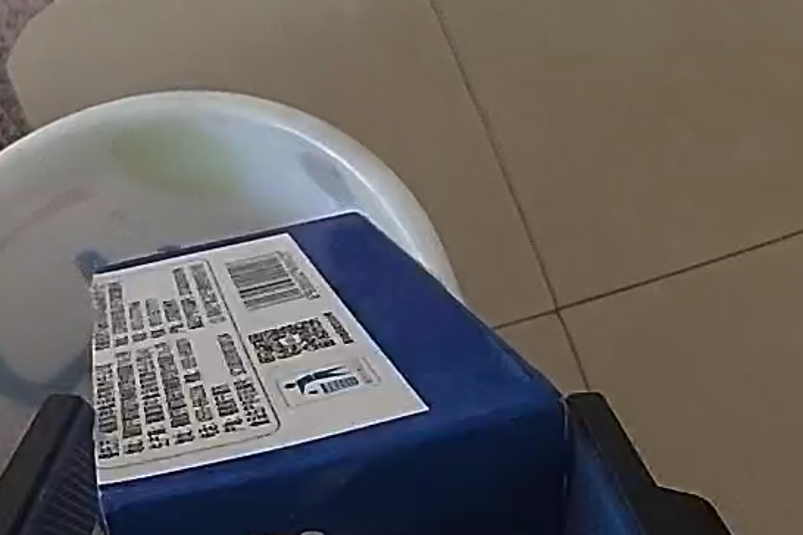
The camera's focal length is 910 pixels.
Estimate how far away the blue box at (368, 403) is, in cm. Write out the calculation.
True size ≈ 5.4 cm
Opposite edges: (96, 465), (531, 367)
Apparent size = √((531 - 96)² + (465 - 367)²) = 446 px
Depth = focal length · true size / apparent size = 910 · 5.4 / 446 = 11.0 cm
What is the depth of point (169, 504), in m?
0.093
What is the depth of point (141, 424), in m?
0.109
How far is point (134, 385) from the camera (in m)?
0.120
